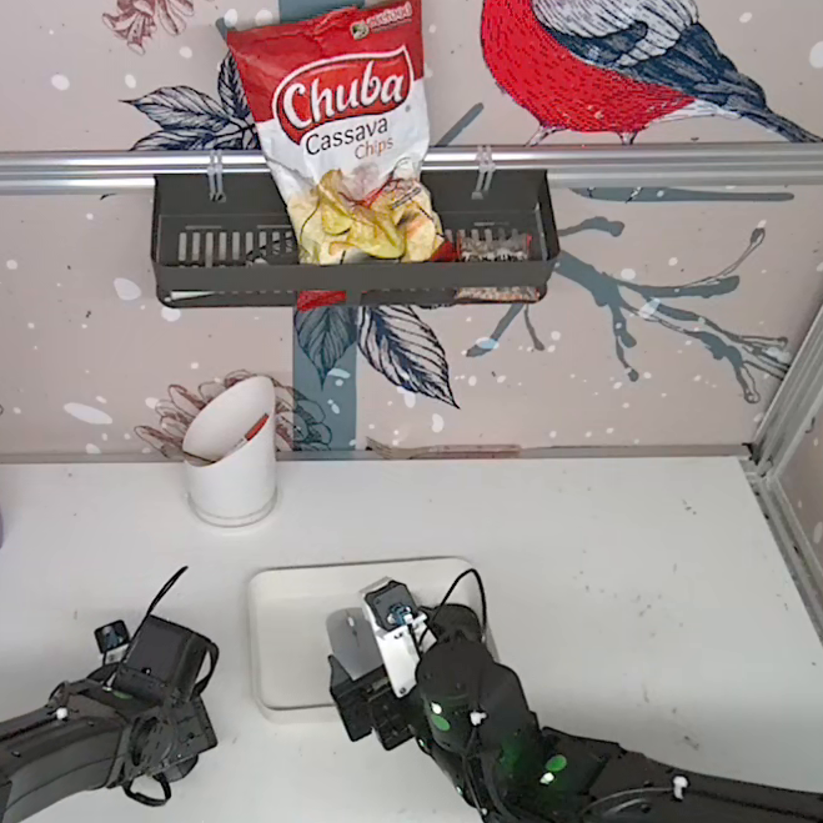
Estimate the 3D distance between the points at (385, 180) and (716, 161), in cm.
35.9
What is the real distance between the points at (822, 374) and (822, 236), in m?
0.177
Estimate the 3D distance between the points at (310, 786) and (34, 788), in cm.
41.8
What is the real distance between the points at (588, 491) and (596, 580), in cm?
14.4
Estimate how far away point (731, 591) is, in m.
1.087
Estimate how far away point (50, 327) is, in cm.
112.4
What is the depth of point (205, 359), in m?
1.169
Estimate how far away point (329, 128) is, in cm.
81.8
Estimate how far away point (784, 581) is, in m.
1.100
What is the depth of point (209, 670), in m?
0.807
